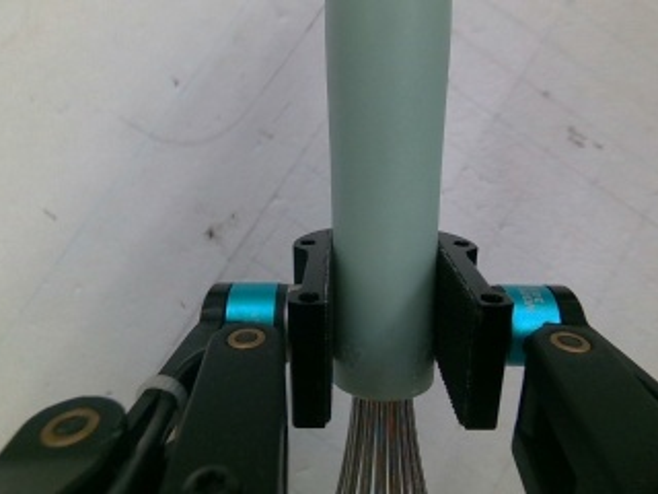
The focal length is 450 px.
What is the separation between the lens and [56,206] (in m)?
0.159

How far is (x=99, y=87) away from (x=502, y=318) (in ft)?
0.533

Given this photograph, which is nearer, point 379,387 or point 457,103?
point 379,387

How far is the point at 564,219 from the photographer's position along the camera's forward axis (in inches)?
6.73

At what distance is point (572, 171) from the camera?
0.173m

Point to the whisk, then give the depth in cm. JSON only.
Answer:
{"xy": [385, 186], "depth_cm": 7.4}

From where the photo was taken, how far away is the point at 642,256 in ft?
0.563

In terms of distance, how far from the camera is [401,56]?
0.232ft

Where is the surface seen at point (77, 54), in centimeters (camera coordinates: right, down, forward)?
(-9.3, -7.1, 16.5)

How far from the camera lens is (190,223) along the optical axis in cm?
16.2

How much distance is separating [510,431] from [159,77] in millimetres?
184

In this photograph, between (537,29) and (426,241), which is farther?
(537,29)

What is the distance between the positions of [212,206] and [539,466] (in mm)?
132

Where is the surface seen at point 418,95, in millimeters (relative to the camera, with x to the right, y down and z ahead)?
(15, -25, 72)

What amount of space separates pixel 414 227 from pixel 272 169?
0.325ft

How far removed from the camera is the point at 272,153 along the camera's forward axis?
0.544ft

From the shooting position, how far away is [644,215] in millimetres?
173

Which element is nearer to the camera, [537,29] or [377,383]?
[377,383]
